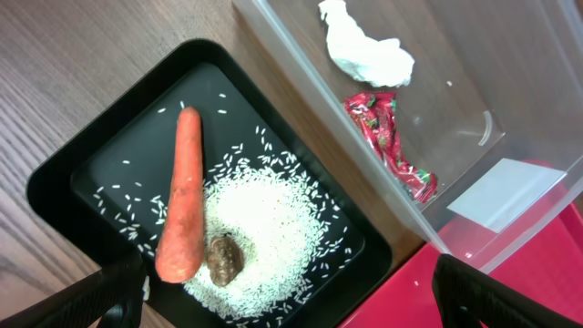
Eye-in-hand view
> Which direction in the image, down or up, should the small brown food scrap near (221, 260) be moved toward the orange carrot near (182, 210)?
up
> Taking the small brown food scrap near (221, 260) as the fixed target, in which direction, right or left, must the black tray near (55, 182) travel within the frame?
right
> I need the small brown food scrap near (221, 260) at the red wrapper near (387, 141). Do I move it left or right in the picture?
right
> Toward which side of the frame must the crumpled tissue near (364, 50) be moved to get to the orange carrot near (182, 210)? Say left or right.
left
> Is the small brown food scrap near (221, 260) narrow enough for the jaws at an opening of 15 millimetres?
No.
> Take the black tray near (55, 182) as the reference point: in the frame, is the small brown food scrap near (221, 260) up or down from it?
down
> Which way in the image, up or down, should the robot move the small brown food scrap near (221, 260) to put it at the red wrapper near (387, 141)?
up
